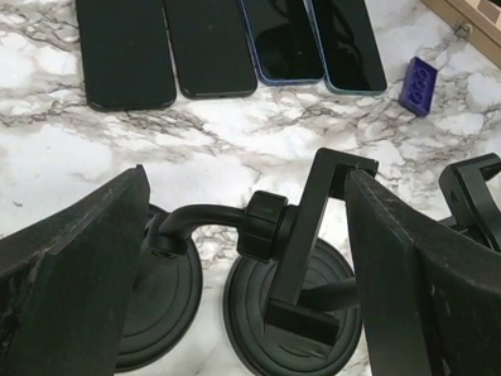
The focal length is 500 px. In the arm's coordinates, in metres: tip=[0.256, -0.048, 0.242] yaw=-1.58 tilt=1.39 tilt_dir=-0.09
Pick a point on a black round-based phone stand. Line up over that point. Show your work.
Black round-based phone stand: pixel (282, 366)
Spot straight below the gripper: (189, 234)
Offset right in the image ≈ 0.112 m
Offset up in the image ≈ -0.042 m
Image right, in the arm's axes = (cos(yaw), sin(yaw)) = (cos(-1.58), sin(-1.58)) = (-0.009, -1.000)
Image up, in the arm's axes = (-sin(yaw), cos(yaw)) = (1.000, -0.009)
Move = offset right * image right + offset up * image up = 0.112 * (-0.009, -1.000) + (-0.042) * (1.000, -0.009) = (-0.043, -0.112) m
Target = tip + move = (0.256, -0.048) + (-0.043, -0.112) = (0.213, -0.160) m
Length of the move = sqrt((-0.043)^2 + (-0.112)^2) = 0.120 m
Lined up to begin with (within 0.02 m)? 0.120 >= 0.02, so no
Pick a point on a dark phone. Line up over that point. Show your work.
Dark phone: pixel (352, 59)
Spot straight below the gripper: (189, 234)
Offset right in the image ≈ 0.195 m
Offset up in the image ≈ 0.238 m
Image right, in the arm's axes = (cos(yaw), sin(yaw)) = (cos(-1.58), sin(-1.58)) = (-0.009, -1.000)
Image up, in the arm's axes = (-sin(yaw), cos(yaw)) = (1.000, -0.009)
Move = offset right * image right + offset up * image up = 0.195 * (-0.009, -1.000) + 0.238 * (1.000, -0.009) = (0.236, -0.197) m
Target = tip + move = (0.256, -0.048) + (0.236, -0.197) = (0.492, -0.245) m
Length of the move = sqrt(0.236^2 + (-0.197)^2) = 0.307 m
Lined up to begin with (within 0.02 m)? 0.307 >= 0.02, so no
